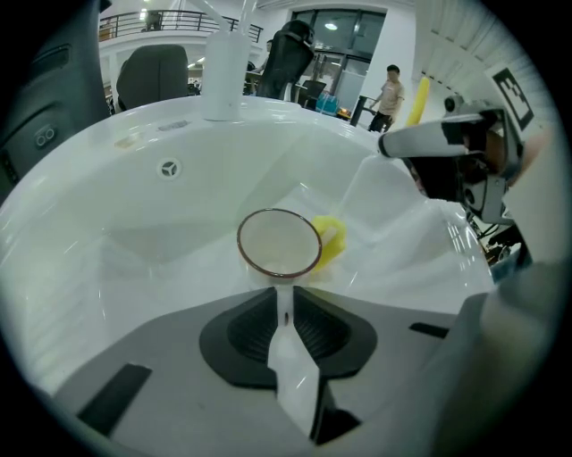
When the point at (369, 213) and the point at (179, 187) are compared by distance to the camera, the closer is the point at (179, 187).
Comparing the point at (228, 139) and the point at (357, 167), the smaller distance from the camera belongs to the point at (228, 139).
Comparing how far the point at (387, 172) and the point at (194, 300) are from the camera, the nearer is the point at (194, 300).
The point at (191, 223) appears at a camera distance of 17 centimetres.
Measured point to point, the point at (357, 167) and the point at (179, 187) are 30 centimetres apart.
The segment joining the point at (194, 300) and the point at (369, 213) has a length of 35 centimetres.
